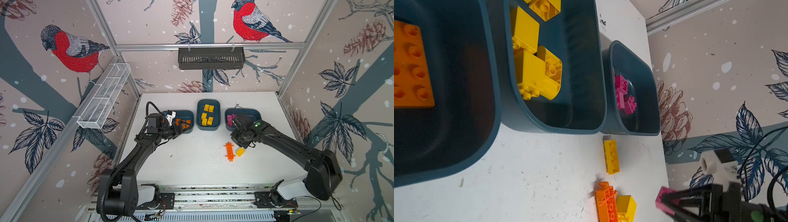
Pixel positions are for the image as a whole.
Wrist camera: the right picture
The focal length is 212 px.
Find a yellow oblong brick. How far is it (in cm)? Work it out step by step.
Location: (611, 156)
Endpoints: (609, 140), (613, 173)
Span in pixels = sqrt((613 - 609)^2 + (173 - 140)^2) = 33 px
Real span ≈ 6.4 cm
Distance from the camera = focal length * real span / span in pixels = 212 * 6.4 / 33 = 41.1 cm
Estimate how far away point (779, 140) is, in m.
0.632
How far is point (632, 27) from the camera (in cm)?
65.6
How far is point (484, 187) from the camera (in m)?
0.219
